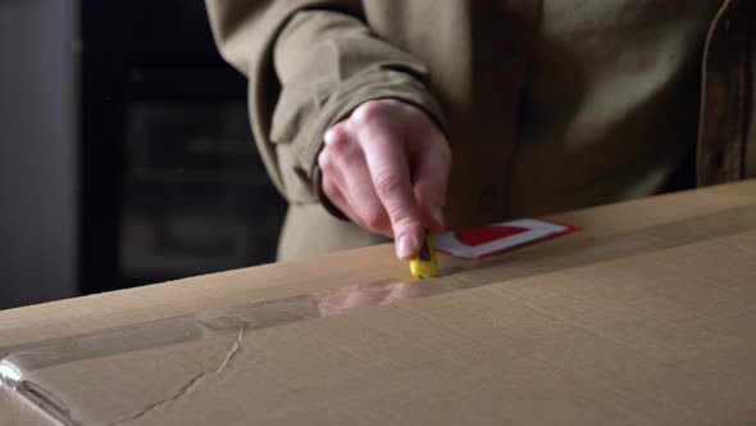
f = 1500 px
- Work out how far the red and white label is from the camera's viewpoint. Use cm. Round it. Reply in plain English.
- Maybe 97 centimetres.
